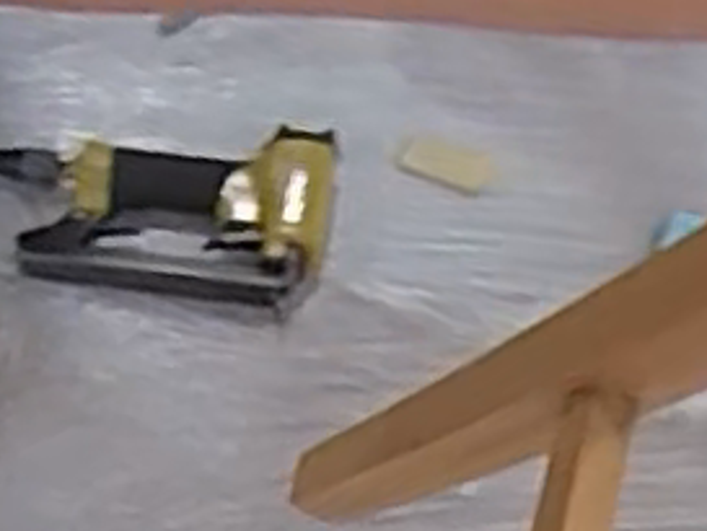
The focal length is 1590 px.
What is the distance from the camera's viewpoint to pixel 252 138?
1072 mm

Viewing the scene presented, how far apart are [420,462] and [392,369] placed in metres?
0.261

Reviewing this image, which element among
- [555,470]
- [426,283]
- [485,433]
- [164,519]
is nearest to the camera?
[555,470]

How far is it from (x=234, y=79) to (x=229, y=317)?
0.199m

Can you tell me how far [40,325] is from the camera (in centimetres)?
98.6

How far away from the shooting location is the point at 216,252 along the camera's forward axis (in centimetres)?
102.1

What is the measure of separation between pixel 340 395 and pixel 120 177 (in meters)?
0.215

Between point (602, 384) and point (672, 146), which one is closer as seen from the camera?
point (602, 384)

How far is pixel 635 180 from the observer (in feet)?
3.669

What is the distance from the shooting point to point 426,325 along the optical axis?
3.334 feet

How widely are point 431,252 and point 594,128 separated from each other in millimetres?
169

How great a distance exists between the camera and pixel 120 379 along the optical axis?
97.1 centimetres

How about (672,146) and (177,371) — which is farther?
(672,146)

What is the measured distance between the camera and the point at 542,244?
1.079m

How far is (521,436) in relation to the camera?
0.674m

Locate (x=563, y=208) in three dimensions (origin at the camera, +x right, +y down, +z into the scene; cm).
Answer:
(14.1, -3.8, 109.9)

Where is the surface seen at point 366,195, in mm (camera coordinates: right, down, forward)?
(8, -47, 1074)

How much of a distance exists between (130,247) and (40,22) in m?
0.211

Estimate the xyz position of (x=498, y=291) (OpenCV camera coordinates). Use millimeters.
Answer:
(93, 17, 1045)

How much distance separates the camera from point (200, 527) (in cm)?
92.2

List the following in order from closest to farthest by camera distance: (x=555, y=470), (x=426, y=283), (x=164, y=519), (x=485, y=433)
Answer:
(x=555, y=470)
(x=485, y=433)
(x=164, y=519)
(x=426, y=283)

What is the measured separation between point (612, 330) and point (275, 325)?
424 millimetres

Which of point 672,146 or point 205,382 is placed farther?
point 672,146
